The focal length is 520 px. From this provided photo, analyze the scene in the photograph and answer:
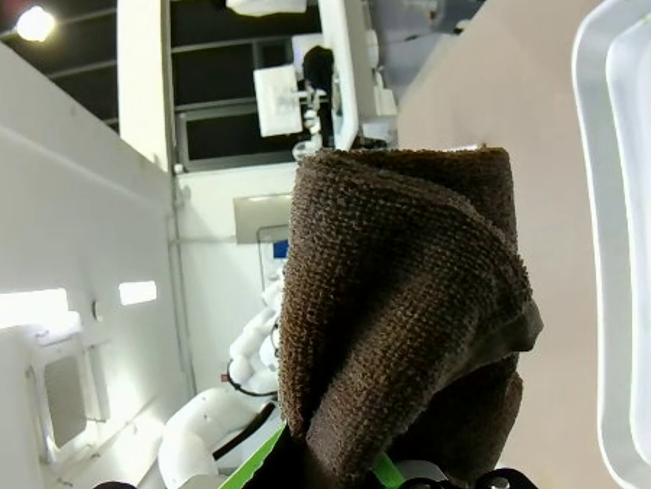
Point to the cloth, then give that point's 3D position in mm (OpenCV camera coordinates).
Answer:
(401, 340), at (16, 20, 110)

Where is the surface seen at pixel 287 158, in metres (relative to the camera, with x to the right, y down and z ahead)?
(-0.447, -1.021, 6.197)

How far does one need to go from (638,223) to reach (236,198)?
19.497 feet

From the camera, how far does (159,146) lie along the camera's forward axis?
5.273m

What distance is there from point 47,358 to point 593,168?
3.087 metres

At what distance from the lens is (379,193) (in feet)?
0.371

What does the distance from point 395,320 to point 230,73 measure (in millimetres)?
6117

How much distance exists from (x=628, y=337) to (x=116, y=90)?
5631 mm

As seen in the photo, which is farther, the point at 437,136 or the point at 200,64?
the point at 200,64

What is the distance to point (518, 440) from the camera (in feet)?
2.018

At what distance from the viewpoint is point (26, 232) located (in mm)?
2746

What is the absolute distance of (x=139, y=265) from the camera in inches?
184.00

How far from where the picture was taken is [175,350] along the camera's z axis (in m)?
5.385

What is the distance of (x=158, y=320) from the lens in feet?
16.317

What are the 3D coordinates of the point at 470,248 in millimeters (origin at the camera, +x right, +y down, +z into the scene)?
(32, 1, 113)

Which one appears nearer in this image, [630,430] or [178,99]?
[630,430]

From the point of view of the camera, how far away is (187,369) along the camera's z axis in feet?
18.628

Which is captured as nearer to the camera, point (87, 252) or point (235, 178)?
point (87, 252)
